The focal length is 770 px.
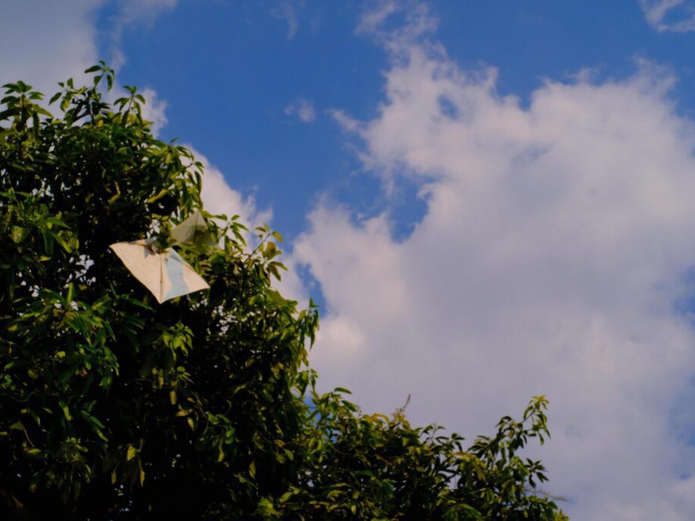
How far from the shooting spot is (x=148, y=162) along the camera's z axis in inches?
331

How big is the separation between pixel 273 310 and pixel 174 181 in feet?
5.87

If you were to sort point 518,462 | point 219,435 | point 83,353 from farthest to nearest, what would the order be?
point 518,462
point 219,435
point 83,353

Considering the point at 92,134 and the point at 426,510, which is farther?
the point at 426,510

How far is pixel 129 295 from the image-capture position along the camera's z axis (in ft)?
25.5

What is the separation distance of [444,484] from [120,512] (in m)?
3.99

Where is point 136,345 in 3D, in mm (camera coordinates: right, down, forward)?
(-1910, 768, 7011)

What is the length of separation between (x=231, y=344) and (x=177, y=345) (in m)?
1.32

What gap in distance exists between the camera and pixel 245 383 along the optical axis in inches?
321

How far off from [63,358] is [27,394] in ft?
1.31

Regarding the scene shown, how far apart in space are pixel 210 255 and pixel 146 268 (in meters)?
0.77

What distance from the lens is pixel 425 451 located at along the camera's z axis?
9942 mm

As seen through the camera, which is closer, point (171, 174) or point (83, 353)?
point (83, 353)

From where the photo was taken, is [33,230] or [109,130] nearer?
[33,230]

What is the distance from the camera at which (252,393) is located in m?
8.28

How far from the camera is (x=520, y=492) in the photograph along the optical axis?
9674mm

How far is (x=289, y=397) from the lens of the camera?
27.7 feet

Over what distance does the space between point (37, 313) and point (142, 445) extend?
6.16 ft

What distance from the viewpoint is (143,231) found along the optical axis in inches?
340

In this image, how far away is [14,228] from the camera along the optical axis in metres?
6.57

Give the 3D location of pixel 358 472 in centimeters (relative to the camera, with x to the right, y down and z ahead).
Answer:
(14, 251, 908)

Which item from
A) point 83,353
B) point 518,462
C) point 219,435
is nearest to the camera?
point 83,353

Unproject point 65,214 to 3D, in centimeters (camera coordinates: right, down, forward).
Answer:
(-282, -46, 774)
